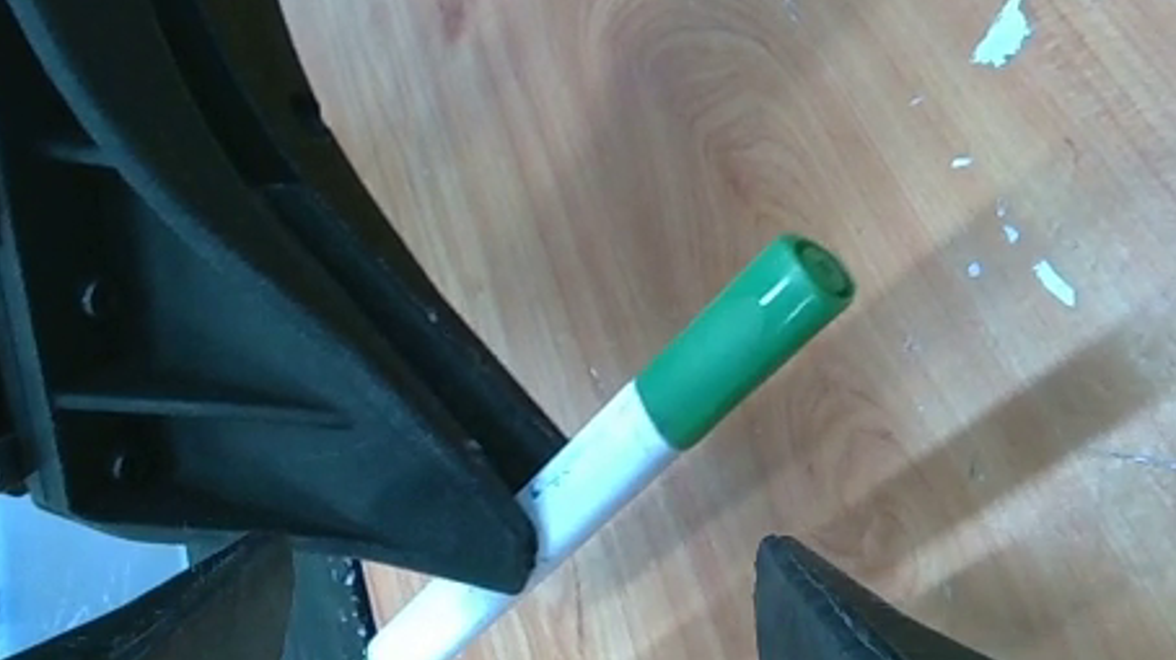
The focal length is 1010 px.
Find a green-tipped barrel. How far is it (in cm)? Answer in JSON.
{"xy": [796, 288], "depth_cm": 11.9}
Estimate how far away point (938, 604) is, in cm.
16.1
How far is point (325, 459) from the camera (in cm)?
16.0
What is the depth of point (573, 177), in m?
0.241
